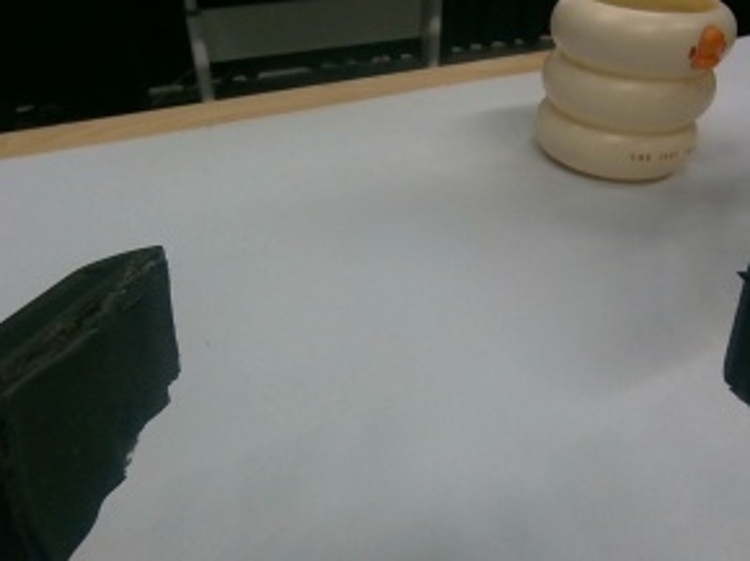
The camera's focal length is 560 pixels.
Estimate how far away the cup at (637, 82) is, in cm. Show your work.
Physical span ≈ 9.9 cm
Endpoints: (543, 66), (714, 95)
Span in the image = sqrt((714 - 543)^2 + (95 - 66)^2) = 173 px
Depth = focal length * physical span / span in the image = 560 * 9.9 / 173 = 32.0 cm
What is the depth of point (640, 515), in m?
0.176
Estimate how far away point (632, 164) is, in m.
0.334
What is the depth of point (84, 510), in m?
0.065
